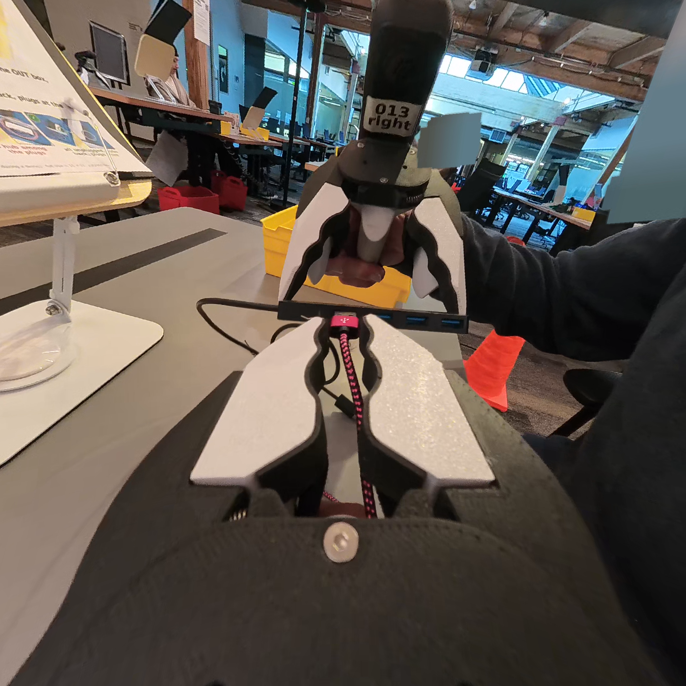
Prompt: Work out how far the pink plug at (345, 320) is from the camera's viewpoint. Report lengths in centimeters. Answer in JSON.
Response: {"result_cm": 13.6}

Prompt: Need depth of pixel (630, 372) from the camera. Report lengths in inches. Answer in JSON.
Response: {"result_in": 10.6}

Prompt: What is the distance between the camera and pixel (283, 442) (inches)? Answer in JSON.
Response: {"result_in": 2.8}

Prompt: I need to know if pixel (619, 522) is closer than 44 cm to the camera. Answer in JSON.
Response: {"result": true}

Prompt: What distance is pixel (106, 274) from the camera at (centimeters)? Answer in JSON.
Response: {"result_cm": 45.7}

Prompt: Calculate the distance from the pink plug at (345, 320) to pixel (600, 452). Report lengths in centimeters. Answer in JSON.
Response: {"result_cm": 28.9}

